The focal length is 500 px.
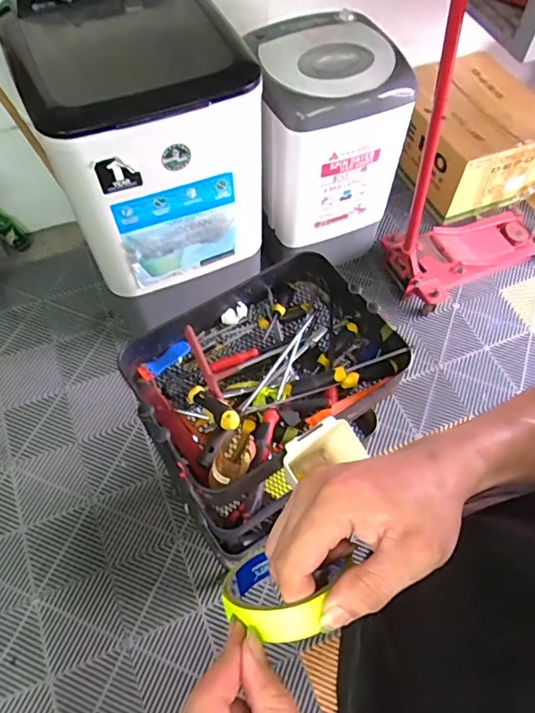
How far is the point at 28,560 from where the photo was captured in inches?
54.09

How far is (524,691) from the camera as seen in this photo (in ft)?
0.73

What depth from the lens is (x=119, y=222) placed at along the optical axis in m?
1.23

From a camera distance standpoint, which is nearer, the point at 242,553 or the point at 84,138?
the point at 84,138

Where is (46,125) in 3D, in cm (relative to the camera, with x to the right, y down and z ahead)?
(-44.0, -45.8, 102.6)

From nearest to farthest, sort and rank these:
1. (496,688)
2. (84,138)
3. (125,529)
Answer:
(496,688)
(84,138)
(125,529)

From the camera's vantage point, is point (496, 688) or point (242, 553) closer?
point (496, 688)

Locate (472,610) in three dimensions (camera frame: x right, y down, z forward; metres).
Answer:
(0.116, 0.144, 0.272)

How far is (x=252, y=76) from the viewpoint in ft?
3.60

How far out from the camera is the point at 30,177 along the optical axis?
1813 millimetres

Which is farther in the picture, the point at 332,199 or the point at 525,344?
the point at 525,344

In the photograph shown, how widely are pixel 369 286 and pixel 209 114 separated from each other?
2.938 feet

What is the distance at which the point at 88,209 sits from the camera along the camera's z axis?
1201 mm

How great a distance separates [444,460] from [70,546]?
1364 millimetres

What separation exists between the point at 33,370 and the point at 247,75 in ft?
3.74

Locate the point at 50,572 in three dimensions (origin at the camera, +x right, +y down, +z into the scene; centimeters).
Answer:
(-59.3, 59.3, 135.8)

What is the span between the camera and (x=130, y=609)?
4.295ft

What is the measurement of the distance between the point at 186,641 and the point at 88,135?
122.5 centimetres

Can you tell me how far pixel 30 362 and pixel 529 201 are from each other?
6.655 ft

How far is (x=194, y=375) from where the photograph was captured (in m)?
0.89

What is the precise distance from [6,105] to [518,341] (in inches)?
70.36

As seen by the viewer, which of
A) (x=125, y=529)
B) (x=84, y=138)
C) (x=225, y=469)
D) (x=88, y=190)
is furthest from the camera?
(x=125, y=529)

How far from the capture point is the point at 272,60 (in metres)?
1.34
